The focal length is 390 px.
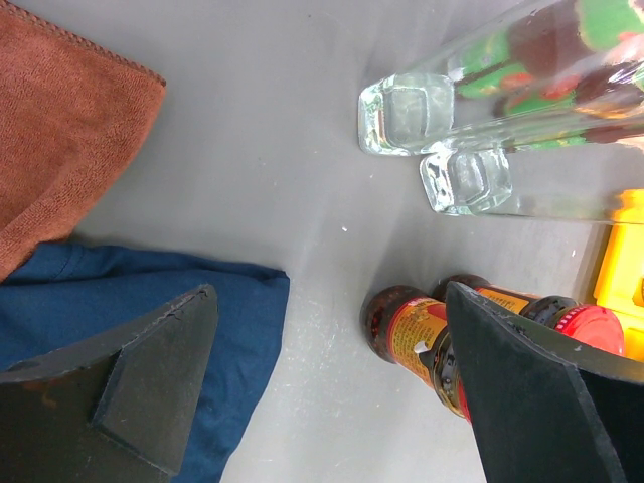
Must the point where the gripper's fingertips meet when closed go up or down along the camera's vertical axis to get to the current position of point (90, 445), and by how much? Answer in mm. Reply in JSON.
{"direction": "down", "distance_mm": 19}

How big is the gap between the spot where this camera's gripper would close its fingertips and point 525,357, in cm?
7.7

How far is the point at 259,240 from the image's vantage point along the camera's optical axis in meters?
0.296

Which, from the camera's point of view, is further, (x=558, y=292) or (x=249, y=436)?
(x=558, y=292)

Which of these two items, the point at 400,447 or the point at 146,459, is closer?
the point at 146,459

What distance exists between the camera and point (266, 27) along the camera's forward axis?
0.281m

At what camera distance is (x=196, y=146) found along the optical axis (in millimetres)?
272

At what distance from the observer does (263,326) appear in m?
0.276

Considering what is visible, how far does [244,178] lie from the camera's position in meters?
0.287

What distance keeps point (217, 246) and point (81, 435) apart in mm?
219

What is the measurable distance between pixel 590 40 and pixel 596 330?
0.581 ft

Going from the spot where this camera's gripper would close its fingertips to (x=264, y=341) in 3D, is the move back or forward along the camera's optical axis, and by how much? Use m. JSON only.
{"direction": "forward", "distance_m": 0.128}

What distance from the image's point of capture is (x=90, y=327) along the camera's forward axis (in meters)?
0.223

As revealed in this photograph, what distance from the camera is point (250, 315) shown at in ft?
0.890

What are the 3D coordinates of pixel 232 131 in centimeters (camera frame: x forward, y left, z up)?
(28.0, 6.7, 7.9)

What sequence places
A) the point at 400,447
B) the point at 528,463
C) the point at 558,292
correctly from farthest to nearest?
the point at 558,292 > the point at 400,447 > the point at 528,463

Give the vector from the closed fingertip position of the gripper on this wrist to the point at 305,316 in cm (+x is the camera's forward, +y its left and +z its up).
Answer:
(16.7, 1.8, -4.0)

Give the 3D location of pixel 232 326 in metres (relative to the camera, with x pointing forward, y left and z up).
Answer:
(0.267, 0.064, -0.057)

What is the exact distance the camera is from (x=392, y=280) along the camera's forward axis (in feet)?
1.127

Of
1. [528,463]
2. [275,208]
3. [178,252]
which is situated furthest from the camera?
[275,208]

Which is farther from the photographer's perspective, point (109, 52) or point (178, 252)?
point (178, 252)

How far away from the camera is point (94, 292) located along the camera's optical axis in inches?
8.96

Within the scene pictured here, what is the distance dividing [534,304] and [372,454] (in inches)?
7.91

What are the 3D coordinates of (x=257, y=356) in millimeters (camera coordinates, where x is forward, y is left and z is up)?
(276, 49, -80)

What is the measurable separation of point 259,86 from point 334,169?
0.083 m

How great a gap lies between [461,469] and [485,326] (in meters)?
0.369

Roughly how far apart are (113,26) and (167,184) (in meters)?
0.103
